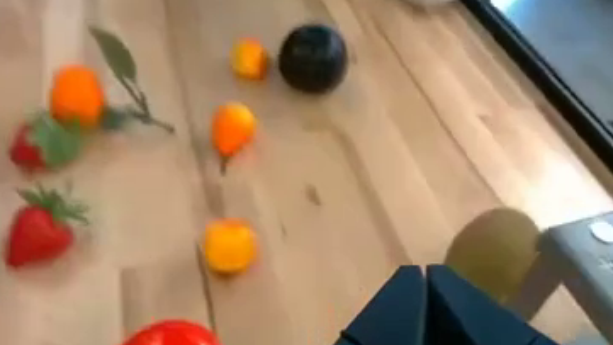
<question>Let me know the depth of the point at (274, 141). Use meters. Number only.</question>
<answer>0.432</answer>
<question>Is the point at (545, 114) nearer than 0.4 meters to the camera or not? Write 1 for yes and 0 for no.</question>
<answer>0</answer>
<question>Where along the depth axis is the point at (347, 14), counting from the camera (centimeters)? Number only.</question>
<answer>60.4</answer>
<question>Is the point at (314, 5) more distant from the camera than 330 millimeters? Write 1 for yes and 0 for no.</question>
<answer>1</answer>
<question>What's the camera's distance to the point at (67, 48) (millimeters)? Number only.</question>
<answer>485</answer>
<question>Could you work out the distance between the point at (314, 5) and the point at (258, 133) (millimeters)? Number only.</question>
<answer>232</answer>
